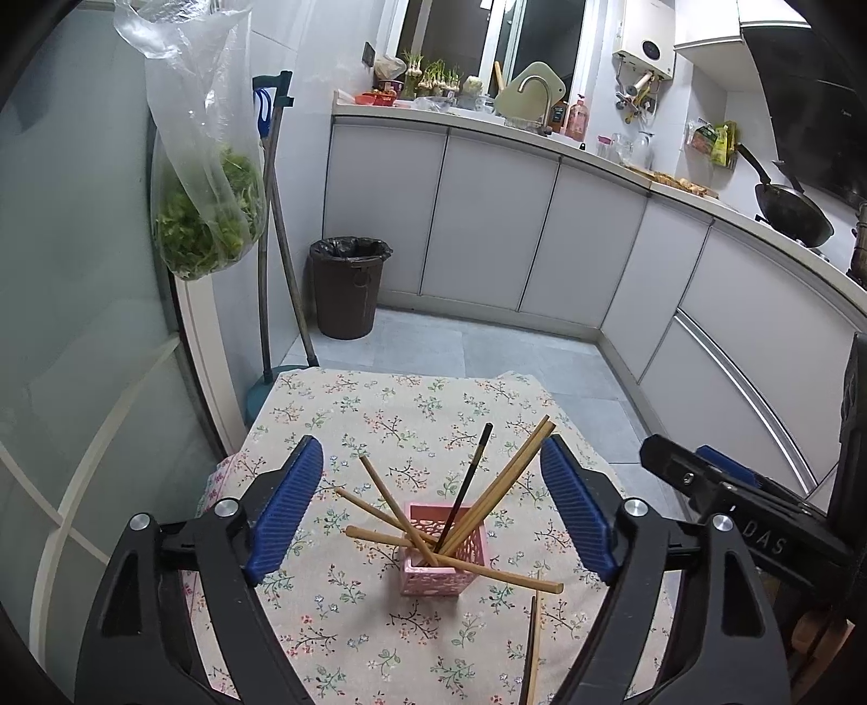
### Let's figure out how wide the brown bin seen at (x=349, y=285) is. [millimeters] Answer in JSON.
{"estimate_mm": 245}

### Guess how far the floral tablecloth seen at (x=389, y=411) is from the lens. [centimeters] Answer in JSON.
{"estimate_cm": 52.6}

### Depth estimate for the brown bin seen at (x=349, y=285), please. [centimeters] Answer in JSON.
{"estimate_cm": 102.0}

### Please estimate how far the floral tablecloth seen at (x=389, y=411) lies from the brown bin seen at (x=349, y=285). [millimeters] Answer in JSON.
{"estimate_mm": 615}

